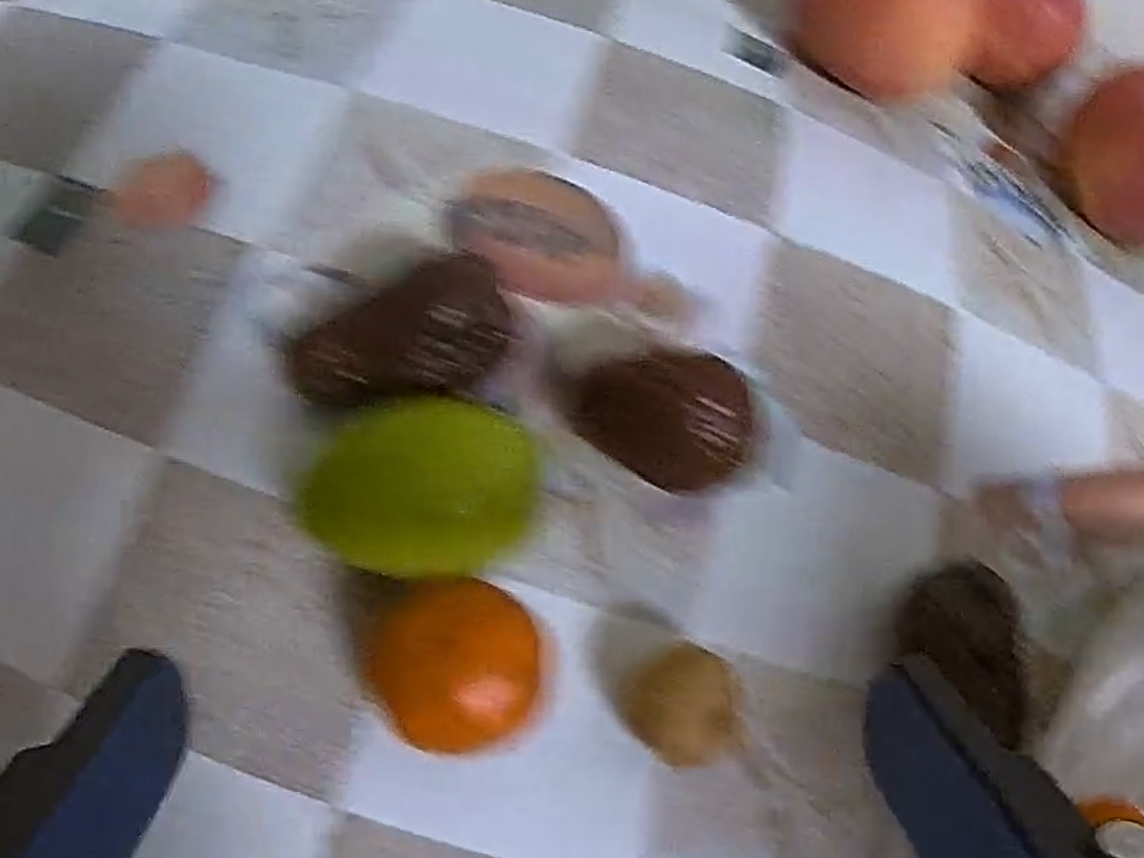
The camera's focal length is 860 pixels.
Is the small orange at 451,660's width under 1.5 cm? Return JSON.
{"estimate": false}

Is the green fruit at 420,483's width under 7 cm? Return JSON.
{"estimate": true}

